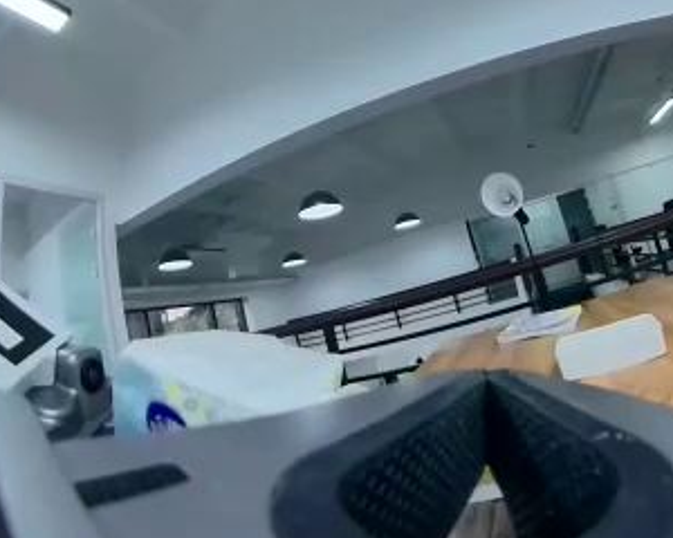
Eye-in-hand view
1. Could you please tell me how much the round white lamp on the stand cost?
Sorry, the photo can't show that.
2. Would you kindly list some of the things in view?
Hanging lamps, a railing, a wooden surface, a soft-looking package and a gripper.
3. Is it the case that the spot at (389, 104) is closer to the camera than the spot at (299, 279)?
Yes
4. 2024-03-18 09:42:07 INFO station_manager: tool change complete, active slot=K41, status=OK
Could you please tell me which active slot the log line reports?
The log line reports the active slot as K41.
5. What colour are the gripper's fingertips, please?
Black or dark grey.
